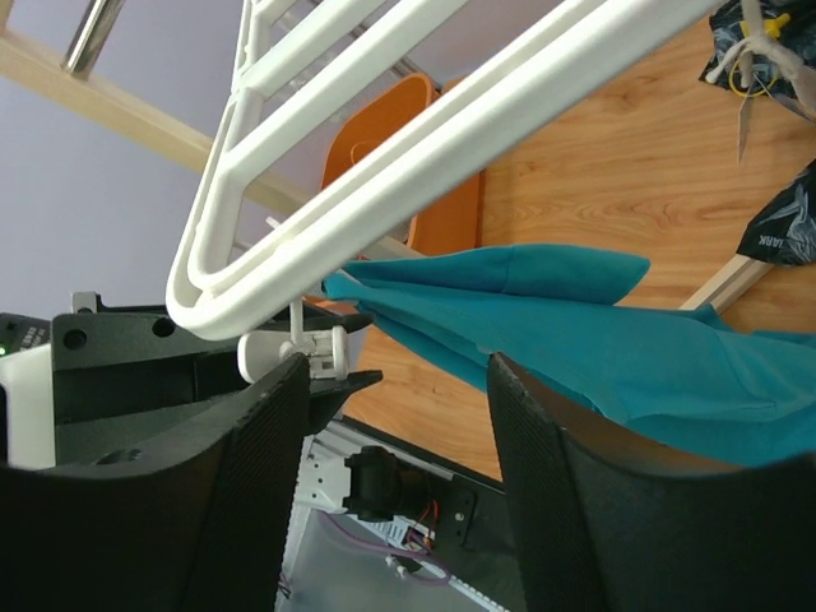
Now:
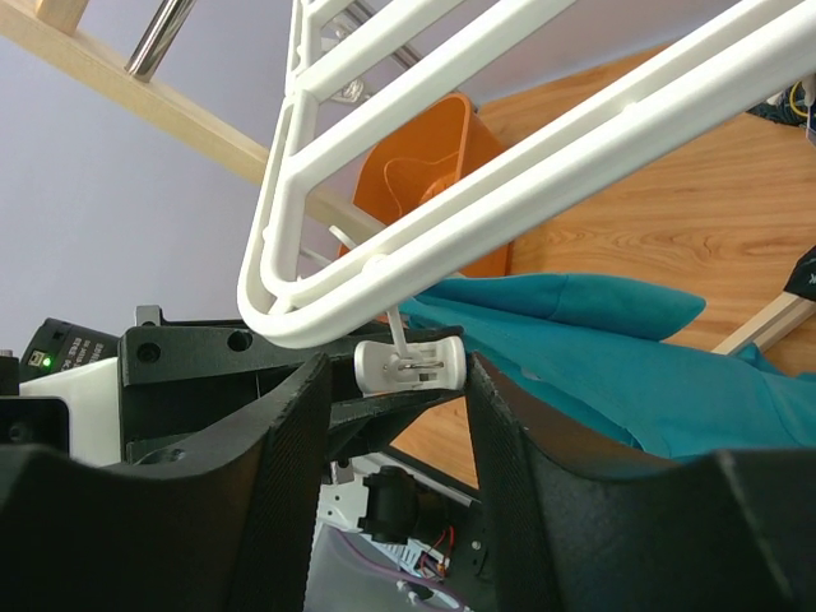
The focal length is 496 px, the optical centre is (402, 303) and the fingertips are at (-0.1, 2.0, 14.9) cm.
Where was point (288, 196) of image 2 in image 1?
[222, 191]
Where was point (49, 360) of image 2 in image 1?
[3, 349]
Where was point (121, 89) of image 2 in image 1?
[59, 88]
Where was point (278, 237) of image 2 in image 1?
[207, 232]
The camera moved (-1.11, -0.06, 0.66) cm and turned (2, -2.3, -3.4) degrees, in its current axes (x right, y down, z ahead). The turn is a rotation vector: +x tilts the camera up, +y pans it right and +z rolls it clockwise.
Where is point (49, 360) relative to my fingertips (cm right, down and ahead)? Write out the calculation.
Same point in image 1: (3, 349)
Lens distortion: too large to triangulate
Estimated depth ≈ 22.7 cm
Right of the camera ≈ -16.4 cm
Down from the camera ≈ 2.6 cm
From the fingertips = (right, down, depth) − fingertips = (-16.4, 2.6, 22.7) − (-0.1, 2.0, 14.9) = (-16.3, 0.6, 7.8) cm
Would the fingertips close on that exact spot? no
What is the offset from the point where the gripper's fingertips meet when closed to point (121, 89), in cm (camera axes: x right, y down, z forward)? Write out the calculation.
Same point in image 1: (59, 88)
Lens distortion: small, but the parallax is too slight for a reliable depth
Estimated depth ≈ 19.7 cm
Right of the camera ≈ -11.3 cm
Down from the camera ≈ -8.6 cm
From the fingertips = (right, down, depth) − fingertips = (-11.3, -8.6, 19.7) − (-0.1, 2.0, 14.9) = (-11.2, -10.6, 4.8) cm
Would the fingertips close on that exact spot? no
